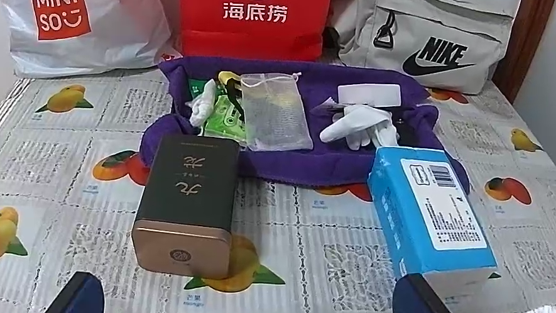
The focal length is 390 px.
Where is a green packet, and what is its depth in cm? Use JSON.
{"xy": [227, 125], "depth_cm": 43.6}
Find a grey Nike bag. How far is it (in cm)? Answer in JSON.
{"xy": [425, 37], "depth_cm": 55.6}
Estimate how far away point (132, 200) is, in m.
0.39
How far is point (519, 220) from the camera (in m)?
0.41
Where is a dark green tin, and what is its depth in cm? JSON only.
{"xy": [189, 207], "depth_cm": 31.1}
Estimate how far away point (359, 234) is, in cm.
38.6
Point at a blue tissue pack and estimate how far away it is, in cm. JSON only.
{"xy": [434, 216], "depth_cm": 32.8}
